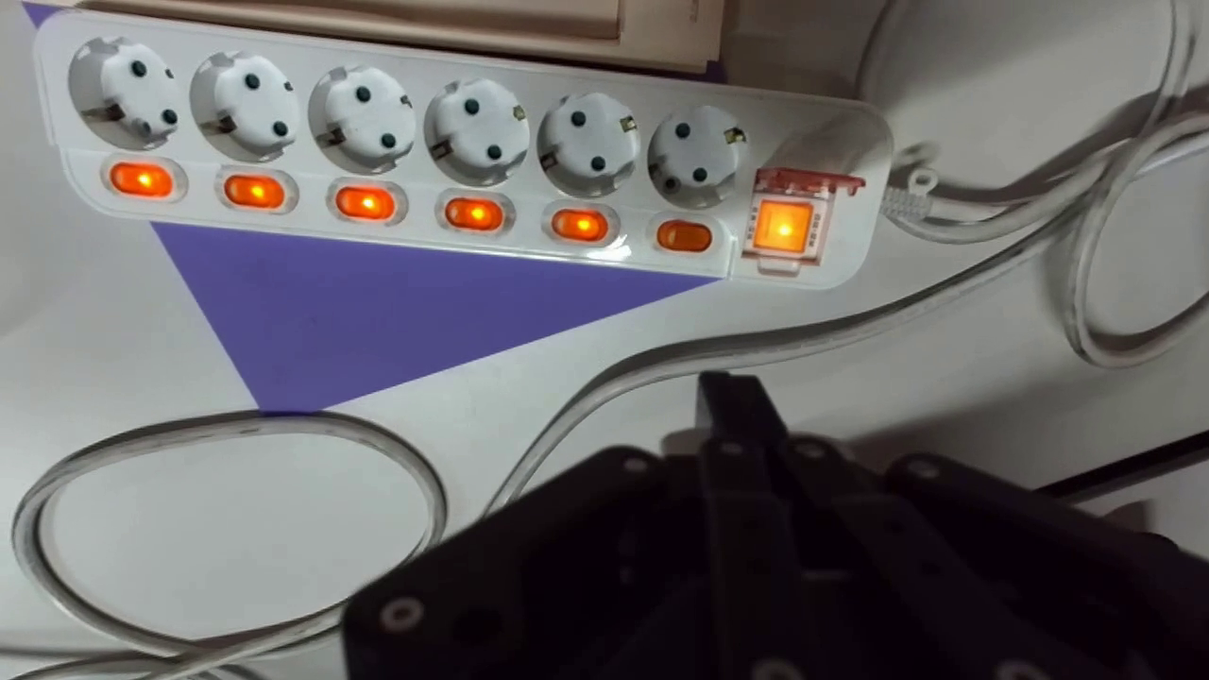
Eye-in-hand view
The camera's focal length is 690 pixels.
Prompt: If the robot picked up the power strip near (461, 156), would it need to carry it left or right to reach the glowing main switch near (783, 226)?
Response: right

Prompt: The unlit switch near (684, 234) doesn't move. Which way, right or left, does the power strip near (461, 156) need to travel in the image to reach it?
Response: right

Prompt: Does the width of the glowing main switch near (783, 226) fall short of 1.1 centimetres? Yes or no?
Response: no

